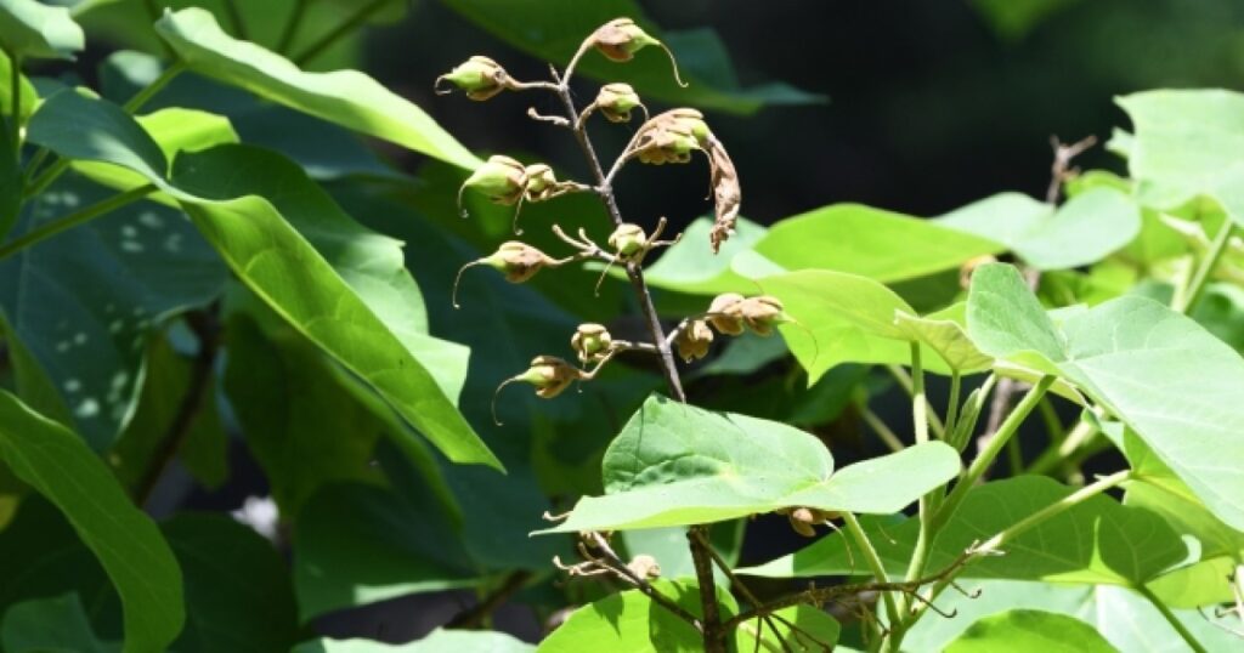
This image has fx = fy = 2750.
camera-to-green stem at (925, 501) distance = 4.0 ft
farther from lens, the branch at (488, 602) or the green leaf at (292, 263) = The branch
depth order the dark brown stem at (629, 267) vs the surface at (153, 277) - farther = The surface at (153, 277)
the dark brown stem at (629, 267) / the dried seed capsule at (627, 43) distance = 0.4 ft
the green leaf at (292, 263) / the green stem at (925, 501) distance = 1.1 ft
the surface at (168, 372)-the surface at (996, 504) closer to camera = The surface at (996, 504)
